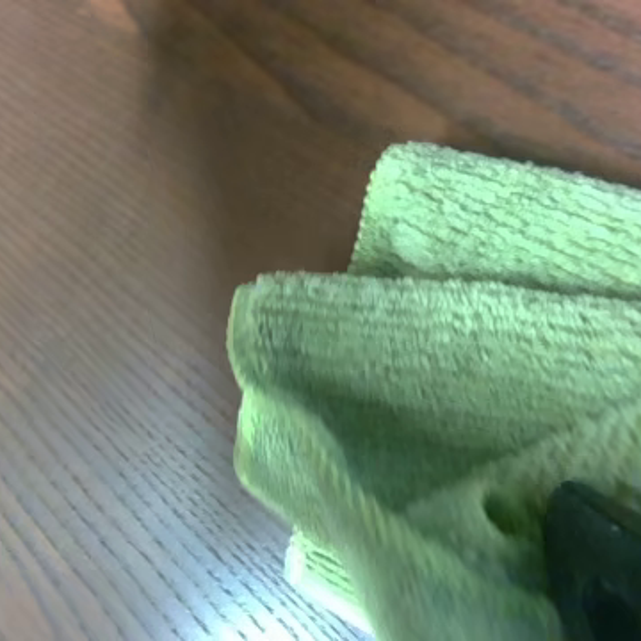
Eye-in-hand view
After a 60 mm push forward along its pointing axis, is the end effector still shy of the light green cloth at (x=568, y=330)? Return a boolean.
False

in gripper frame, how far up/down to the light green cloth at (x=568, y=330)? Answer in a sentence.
In the gripper's frame, the vertical correction needed to align with the light green cloth at (x=568, y=330) is 0.024 m up.

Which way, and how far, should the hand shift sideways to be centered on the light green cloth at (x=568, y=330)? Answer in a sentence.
Centering the tool tip on the light green cloth at (x=568, y=330) calls for a sideways translation of 0.058 m to the right.

